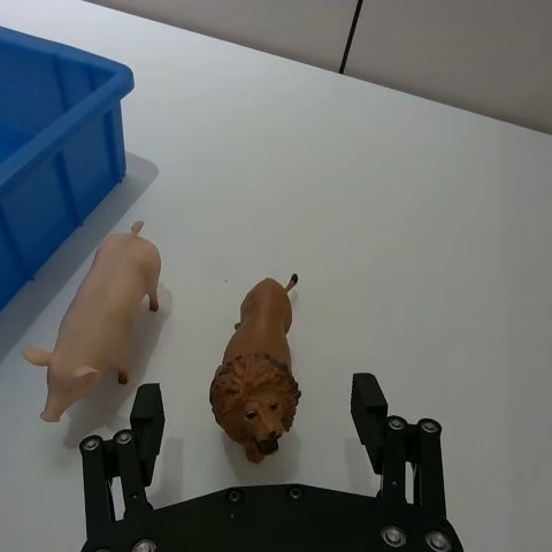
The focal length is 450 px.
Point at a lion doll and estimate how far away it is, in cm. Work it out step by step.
Position in the image: (258, 357)
Endpoints: (216, 370), (290, 368)
Apparent size = sqrt((290 - 216)**2 + (370 - 368)**2) = 74 px
True size ~ 2.7 cm
Depth = focal length * true size / apparent size = 450 * 2.7 / 74 = 16.4 cm
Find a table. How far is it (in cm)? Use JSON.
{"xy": [453, 230], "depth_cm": 31.4}
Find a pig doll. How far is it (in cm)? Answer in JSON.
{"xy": [102, 316], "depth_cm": 18.6}
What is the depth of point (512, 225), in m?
0.324
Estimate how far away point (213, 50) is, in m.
0.447
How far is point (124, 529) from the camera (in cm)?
10.4
